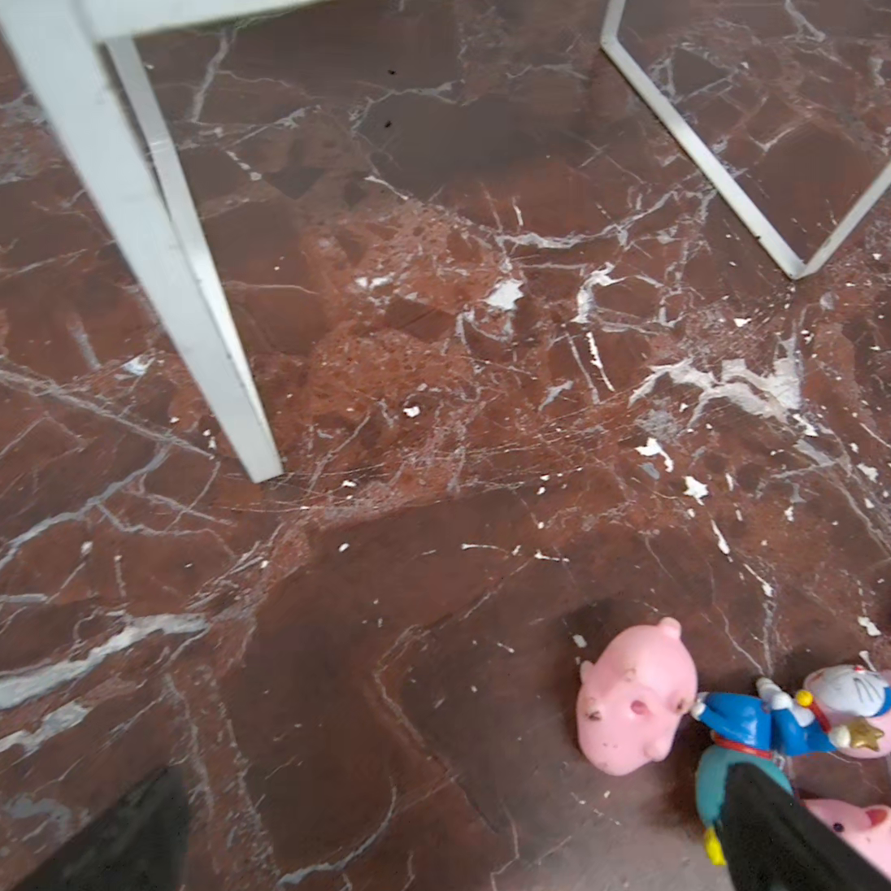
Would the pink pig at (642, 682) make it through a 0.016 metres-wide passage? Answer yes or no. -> No.
